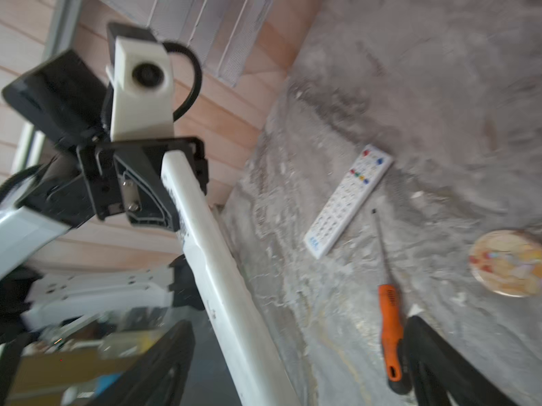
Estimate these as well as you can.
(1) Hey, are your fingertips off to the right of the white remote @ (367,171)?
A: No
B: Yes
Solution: A
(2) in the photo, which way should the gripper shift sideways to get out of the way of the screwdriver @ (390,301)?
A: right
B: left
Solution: B
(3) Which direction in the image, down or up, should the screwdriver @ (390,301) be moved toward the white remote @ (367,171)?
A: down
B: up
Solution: B
